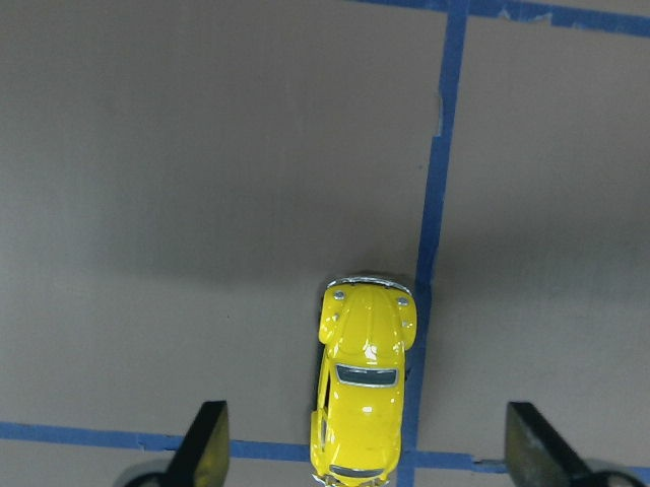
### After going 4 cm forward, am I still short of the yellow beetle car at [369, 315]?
Yes.

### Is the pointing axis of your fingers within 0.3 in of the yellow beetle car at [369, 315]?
No.

